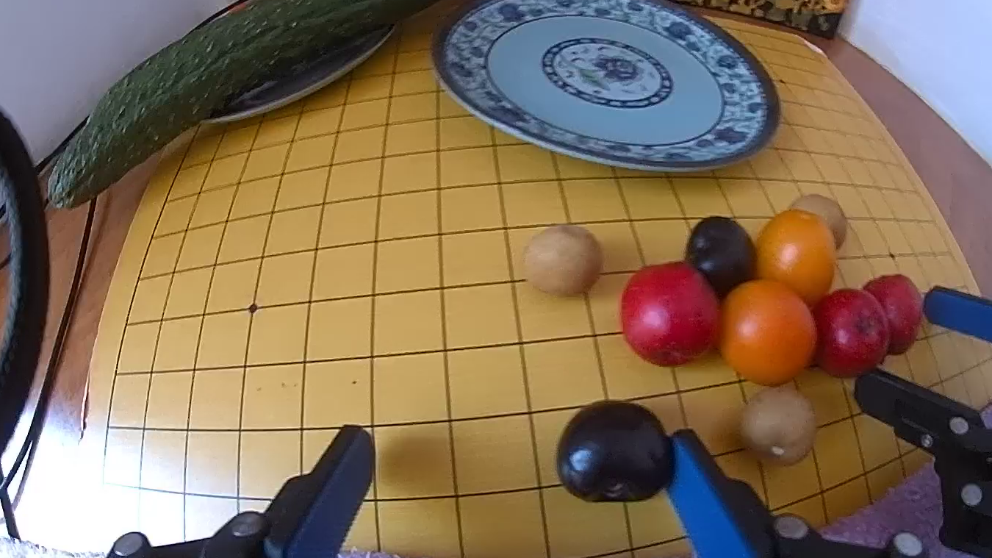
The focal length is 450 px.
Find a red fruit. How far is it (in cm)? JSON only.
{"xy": [670, 313], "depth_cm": 11.5}
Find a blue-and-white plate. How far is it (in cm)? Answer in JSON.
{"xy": [592, 71], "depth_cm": 20.1}
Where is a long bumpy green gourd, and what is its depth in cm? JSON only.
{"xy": [295, 25], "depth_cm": 15.9}
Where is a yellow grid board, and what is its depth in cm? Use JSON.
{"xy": [319, 267], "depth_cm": 15.1}
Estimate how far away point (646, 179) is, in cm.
17.3
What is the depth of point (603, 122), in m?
0.181
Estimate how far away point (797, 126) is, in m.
0.200
